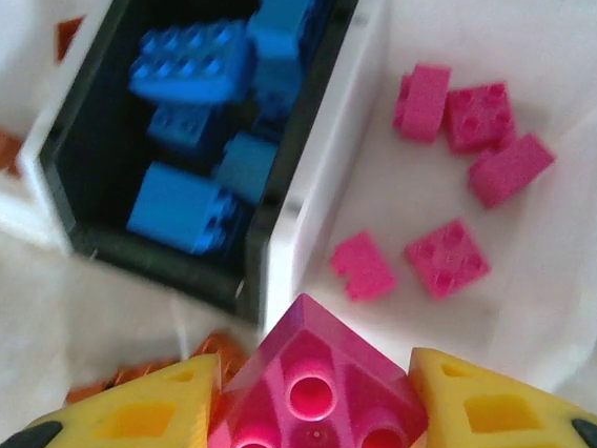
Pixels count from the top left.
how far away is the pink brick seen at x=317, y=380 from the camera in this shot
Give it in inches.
3.1 in or so.
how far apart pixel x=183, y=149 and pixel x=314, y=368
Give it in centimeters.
Somewhere around 18.5 cm.
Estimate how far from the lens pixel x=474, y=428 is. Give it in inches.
Roughly 2.6 in from the viewpoint.
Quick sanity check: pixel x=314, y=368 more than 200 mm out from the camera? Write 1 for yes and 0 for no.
0
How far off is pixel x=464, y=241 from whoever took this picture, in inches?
About 8.0 in.
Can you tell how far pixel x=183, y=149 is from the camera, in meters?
Maybe 0.233 m.
